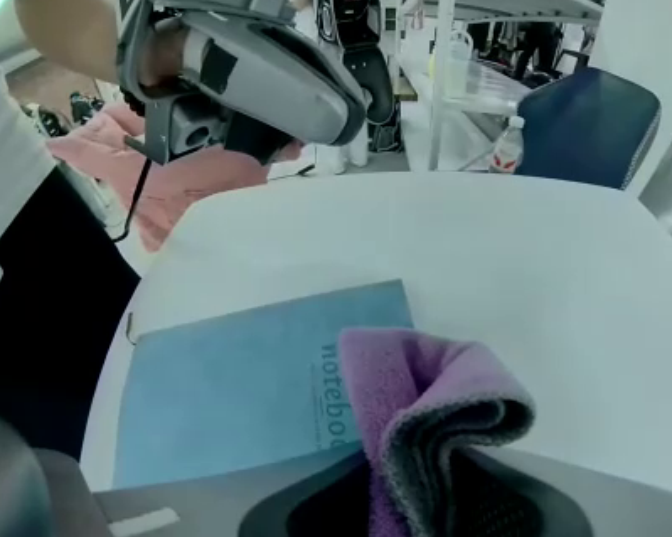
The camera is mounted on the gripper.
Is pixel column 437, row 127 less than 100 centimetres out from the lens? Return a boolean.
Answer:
True
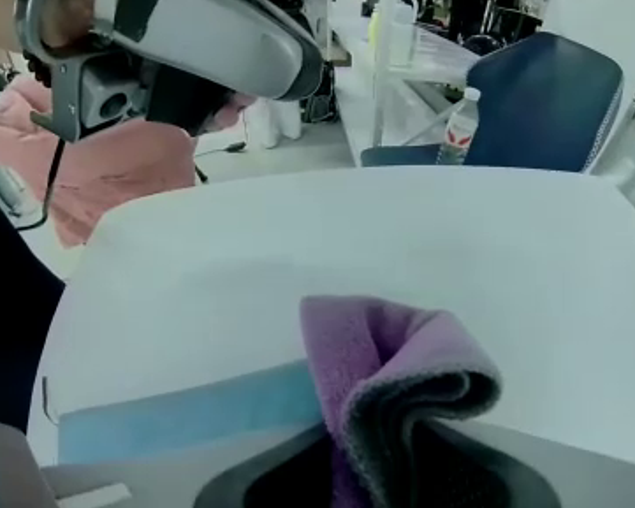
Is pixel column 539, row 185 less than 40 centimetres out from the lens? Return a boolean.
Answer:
True
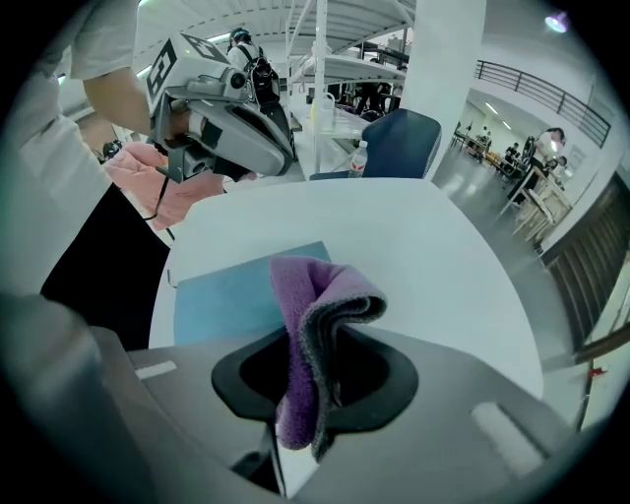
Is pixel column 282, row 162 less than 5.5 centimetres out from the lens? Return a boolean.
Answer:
False
